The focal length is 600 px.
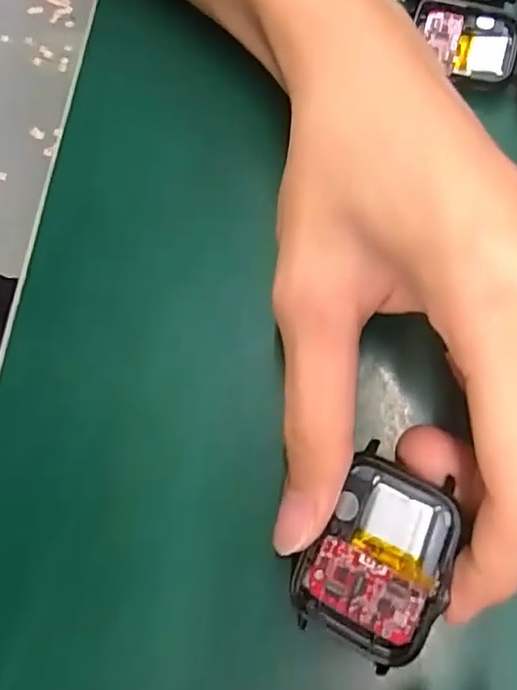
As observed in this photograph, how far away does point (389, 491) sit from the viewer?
0.173 metres

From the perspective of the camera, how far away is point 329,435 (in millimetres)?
164

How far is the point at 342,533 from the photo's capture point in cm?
17.7

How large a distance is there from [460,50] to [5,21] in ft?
4.251

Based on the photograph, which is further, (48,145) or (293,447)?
(48,145)

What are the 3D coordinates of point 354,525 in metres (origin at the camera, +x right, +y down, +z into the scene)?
(0.028, 0.047, 0.176)

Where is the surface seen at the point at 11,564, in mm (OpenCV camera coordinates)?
(-82, 71, 251)

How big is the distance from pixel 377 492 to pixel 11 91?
121.5 cm

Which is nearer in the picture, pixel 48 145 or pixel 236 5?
pixel 236 5

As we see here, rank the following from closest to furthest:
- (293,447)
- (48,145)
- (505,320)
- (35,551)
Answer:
(505,320), (293,447), (35,551), (48,145)

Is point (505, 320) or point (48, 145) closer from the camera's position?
point (505, 320)

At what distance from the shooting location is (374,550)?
0.175 meters

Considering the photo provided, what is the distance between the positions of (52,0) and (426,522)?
1374mm

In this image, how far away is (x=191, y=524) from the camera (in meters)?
0.260

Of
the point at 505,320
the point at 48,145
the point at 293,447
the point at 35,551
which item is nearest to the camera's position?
the point at 505,320

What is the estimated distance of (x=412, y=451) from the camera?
0.576 feet

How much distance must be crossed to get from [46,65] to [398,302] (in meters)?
1.221

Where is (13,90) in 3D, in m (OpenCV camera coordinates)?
(-0.461, -0.486, 1.152)

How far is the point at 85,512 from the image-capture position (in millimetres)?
259

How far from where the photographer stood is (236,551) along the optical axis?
0.256m

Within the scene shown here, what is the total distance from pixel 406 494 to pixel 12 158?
1.120 meters

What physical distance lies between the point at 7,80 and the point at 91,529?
1150 millimetres

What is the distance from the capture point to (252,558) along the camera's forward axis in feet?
0.836
